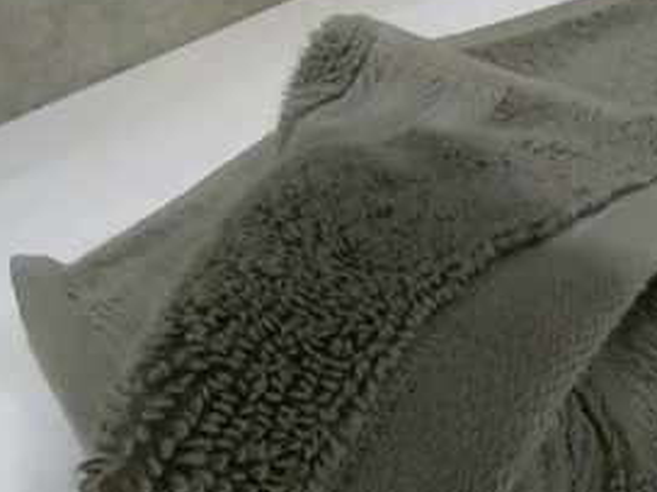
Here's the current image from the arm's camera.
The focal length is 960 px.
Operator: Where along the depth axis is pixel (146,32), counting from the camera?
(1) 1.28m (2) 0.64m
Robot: 2
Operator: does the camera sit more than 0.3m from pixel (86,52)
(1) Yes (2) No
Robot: 1
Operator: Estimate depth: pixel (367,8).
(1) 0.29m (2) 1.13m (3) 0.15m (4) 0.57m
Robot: 4
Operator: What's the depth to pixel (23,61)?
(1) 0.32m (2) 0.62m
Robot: 2
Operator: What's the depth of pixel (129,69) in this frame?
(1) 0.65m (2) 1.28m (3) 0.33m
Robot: 1
